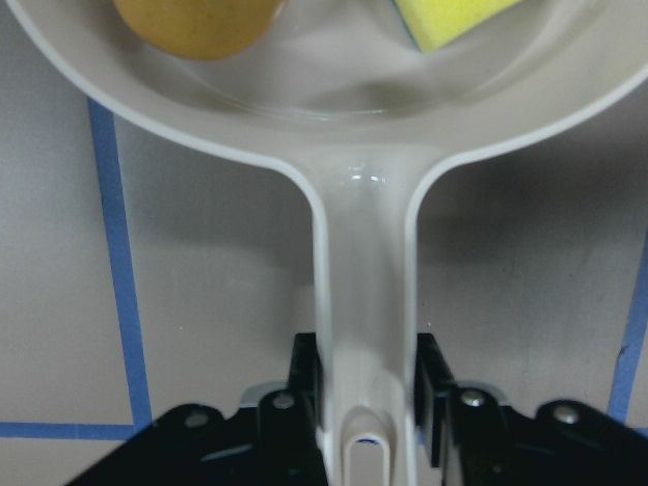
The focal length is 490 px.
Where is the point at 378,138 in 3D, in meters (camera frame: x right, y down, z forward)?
(0.019, -0.036, 0.166)

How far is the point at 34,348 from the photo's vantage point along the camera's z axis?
23.2 centimetres

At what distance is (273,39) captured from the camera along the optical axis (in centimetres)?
18.2

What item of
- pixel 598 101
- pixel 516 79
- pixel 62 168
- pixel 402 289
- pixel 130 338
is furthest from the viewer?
pixel 130 338

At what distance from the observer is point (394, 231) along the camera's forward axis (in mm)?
152

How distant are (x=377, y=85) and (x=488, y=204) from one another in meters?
0.069

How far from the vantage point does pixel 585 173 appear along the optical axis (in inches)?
7.94

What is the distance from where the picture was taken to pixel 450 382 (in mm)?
121

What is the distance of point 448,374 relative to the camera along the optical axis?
0.414ft

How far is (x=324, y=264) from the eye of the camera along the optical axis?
151 millimetres

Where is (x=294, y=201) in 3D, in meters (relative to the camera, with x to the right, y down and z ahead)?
(-0.013, -0.018, 0.208)

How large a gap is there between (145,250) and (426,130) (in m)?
0.130

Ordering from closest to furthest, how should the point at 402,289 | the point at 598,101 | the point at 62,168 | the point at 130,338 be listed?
the point at 598,101 → the point at 402,289 → the point at 62,168 → the point at 130,338

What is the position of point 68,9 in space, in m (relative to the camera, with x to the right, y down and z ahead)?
(-0.079, -0.072, 0.149)

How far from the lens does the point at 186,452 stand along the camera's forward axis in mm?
95

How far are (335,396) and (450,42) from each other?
134 mm

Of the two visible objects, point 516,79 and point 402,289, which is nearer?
point 402,289

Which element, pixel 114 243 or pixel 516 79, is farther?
pixel 114 243

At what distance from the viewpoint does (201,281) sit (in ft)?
0.721

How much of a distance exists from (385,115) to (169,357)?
14.9 cm

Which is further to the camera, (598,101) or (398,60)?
(398,60)

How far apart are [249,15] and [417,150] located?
0.078m

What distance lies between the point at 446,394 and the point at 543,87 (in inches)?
4.22
